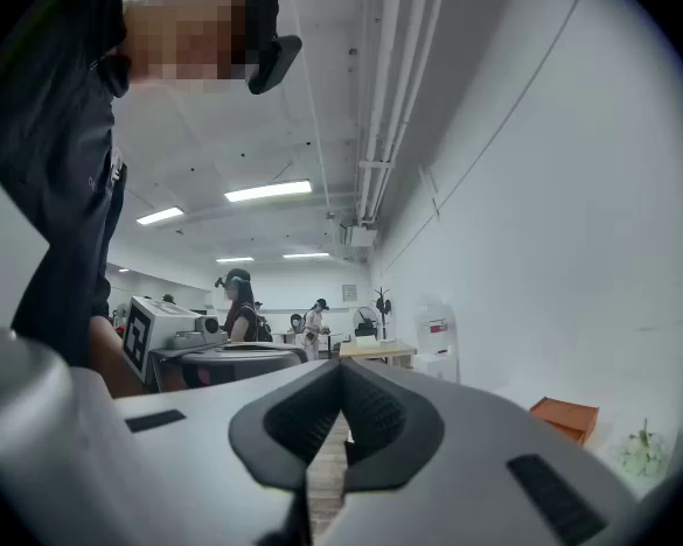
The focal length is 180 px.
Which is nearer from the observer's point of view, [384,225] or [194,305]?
[384,225]

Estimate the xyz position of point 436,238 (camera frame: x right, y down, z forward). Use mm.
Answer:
(926, -337, 1603)

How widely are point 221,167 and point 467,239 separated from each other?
353.6 cm

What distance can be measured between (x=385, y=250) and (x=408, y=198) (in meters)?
1.603

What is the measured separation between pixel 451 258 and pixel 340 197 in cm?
258.9

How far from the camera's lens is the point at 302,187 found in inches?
81.53

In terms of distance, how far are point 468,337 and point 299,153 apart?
3.050m

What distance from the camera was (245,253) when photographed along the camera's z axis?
17.515 feet

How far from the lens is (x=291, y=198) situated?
3.344 metres

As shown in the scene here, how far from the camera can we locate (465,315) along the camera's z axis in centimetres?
119.5

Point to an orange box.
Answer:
(564, 417)

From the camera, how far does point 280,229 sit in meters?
4.484

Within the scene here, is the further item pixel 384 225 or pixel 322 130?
pixel 384 225

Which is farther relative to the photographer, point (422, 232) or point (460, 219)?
point (422, 232)

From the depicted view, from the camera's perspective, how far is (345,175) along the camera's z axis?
9.368ft

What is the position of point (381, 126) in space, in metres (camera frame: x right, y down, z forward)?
(0.382, -1.386, 1.372)

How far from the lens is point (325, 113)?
1.736m

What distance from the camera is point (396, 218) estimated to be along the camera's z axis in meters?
2.871
